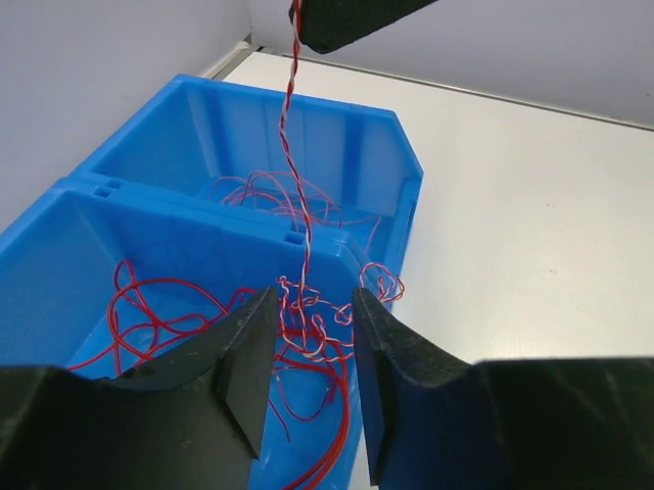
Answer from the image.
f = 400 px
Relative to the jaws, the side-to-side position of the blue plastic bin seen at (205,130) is 115 mm left.
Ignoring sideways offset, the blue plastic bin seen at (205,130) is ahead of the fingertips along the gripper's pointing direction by 257 mm.
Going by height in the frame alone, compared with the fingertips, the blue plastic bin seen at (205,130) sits higher.
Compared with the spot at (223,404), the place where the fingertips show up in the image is higher.
